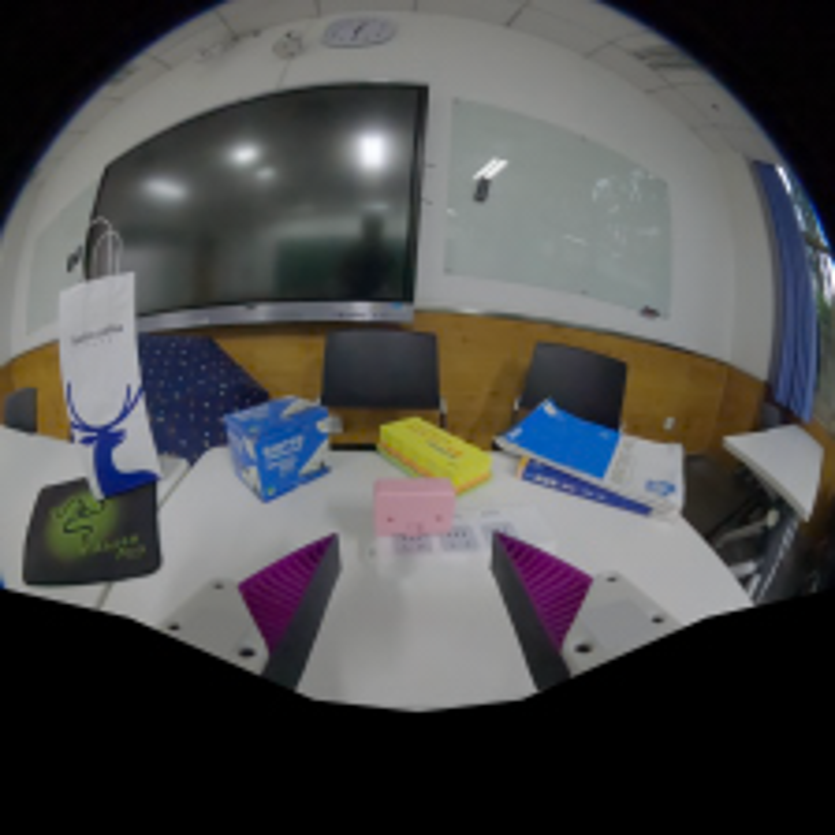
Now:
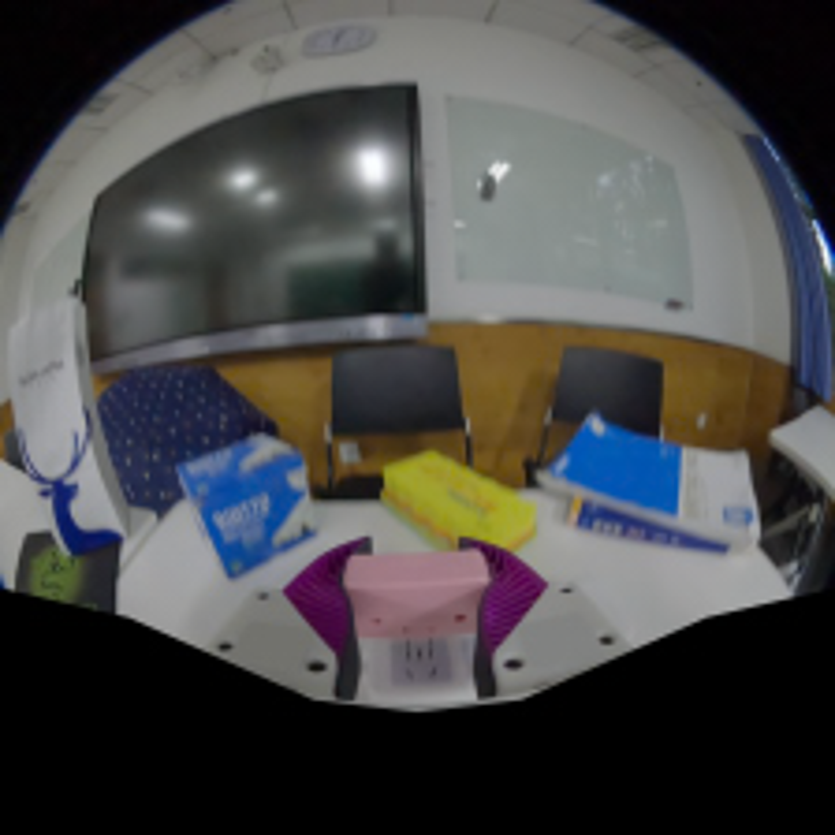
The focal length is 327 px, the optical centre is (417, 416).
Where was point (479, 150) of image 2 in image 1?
[478, 152]
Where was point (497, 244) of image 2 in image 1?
[485, 243]
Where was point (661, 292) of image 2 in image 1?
[640, 298]
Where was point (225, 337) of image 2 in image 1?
[226, 310]
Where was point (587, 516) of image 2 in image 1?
[531, 471]
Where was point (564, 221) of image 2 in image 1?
[550, 227]
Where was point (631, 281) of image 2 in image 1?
[609, 287]
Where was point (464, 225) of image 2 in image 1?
[456, 220]
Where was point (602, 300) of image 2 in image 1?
[578, 301]
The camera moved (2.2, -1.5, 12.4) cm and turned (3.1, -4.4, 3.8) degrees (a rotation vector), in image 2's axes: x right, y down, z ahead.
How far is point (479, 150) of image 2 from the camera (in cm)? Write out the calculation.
In image 1: (478, 152)
Lens distortion: too large to triangulate
Depth ≈ 102.3 cm
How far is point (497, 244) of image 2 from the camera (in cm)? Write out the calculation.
In image 1: (485, 243)
Lens distortion: too large to triangulate
Depth ≈ 118.6 cm
